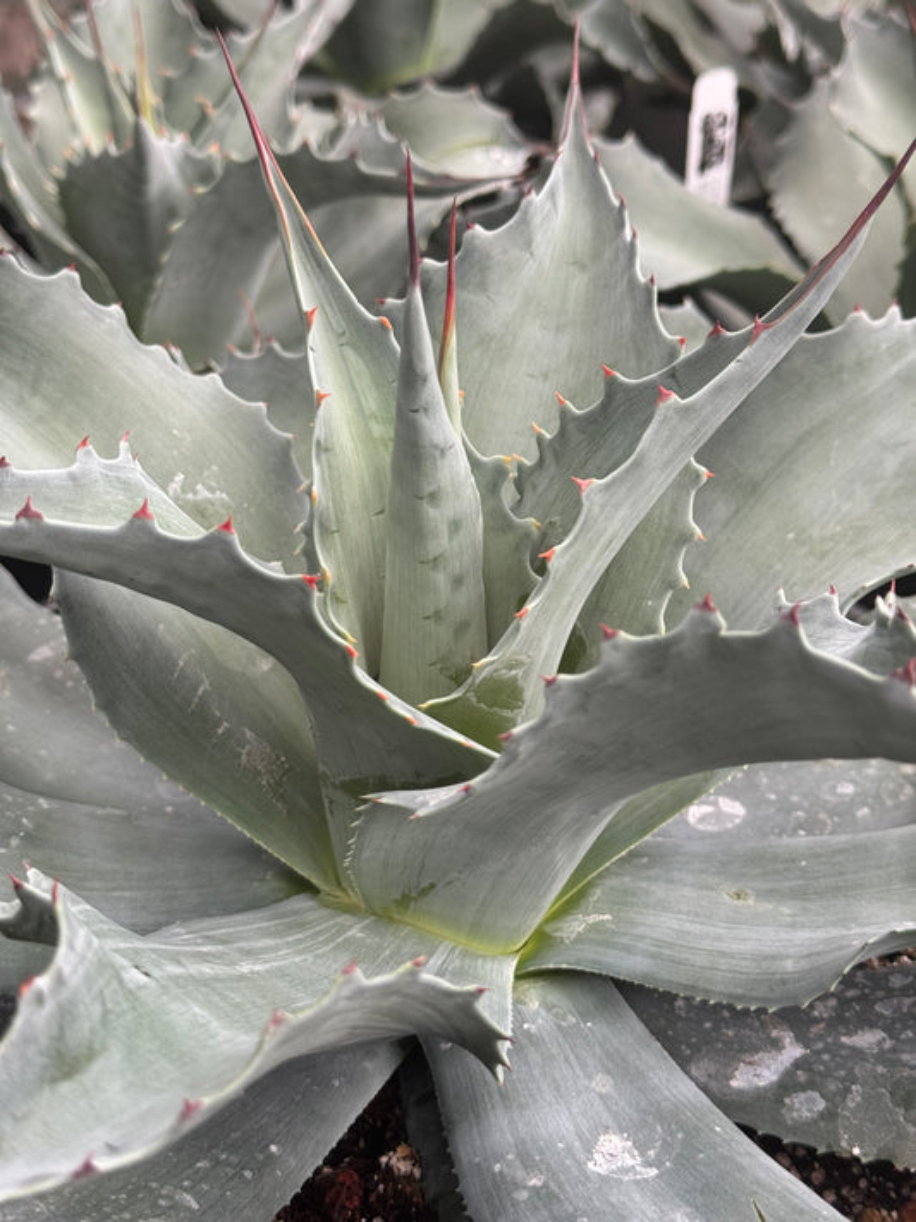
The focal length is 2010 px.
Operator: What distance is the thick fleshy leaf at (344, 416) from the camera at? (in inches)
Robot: 19.4 inches
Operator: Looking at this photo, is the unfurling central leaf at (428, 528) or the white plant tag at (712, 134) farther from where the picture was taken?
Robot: the white plant tag
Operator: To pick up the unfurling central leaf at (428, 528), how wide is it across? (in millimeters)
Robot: 22 millimeters
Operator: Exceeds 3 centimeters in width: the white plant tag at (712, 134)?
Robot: no
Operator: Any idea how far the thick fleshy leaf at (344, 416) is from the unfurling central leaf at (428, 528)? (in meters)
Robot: 0.044 meters
